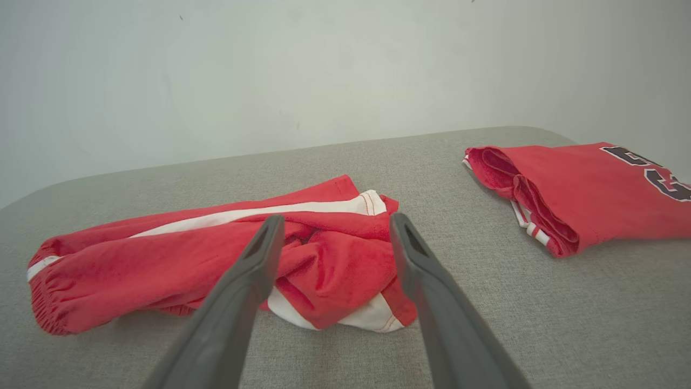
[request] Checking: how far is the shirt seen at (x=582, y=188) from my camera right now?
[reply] Looks like 22.9 cm.
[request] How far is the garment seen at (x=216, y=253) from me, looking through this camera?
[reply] Its depth is about 17.3 cm.
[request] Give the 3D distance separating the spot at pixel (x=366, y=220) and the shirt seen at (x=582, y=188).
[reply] About 19.9 cm apart.
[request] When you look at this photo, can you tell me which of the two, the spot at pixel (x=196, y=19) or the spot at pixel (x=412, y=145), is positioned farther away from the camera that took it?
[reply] The spot at pixel (x=196, y=19), by depth.
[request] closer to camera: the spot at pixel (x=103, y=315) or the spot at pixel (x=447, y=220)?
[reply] The spot at pixel (x=103, y=315).
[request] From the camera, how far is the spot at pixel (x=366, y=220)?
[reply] Depth: 20.9 cm.
